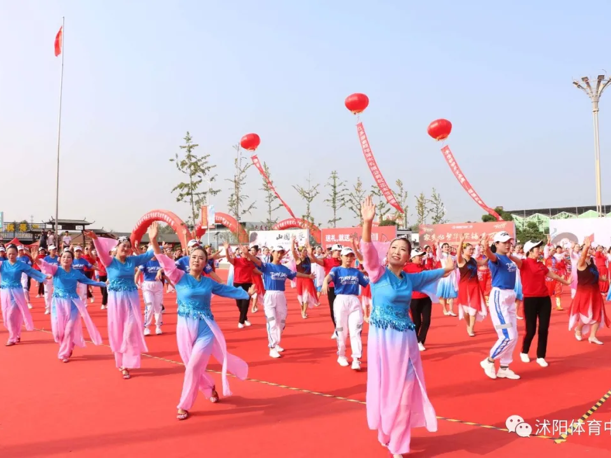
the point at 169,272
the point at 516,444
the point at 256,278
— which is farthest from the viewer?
the point at 256,278

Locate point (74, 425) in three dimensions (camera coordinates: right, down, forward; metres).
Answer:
(-2.17, 1.84, 4.71)

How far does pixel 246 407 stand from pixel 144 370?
7.73ft

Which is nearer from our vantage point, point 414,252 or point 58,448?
point 58,448

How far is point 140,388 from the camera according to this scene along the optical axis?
19.5 ft

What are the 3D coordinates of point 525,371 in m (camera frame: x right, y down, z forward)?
(2.93, 1.91, 6.56)

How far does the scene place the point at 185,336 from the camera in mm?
4988

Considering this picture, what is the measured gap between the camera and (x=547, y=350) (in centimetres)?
785

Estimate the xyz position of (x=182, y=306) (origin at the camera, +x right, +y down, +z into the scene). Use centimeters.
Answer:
(-124, 79, 508)

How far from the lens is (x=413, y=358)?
13.0 feet

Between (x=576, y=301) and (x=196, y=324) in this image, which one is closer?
(x=196, y=324)

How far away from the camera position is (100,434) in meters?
4.45

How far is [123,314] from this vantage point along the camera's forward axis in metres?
6.70

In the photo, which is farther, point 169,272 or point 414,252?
point 414,252

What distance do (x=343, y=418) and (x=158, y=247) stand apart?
2.66m

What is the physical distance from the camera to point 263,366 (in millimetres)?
7233

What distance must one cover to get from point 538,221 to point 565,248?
81.6 feet

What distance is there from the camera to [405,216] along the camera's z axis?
47736 millimetres

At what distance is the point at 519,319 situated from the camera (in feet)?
37.4

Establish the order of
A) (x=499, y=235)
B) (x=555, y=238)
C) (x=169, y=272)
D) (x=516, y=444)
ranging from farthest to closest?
1. (x=555, y=238)
2. (x=499, y=235)
3. (x=169, y=272)
4. (x=516, y=444)

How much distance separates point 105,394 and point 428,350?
4.94 m

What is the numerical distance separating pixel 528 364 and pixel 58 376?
6371mm

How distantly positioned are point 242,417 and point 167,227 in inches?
2595
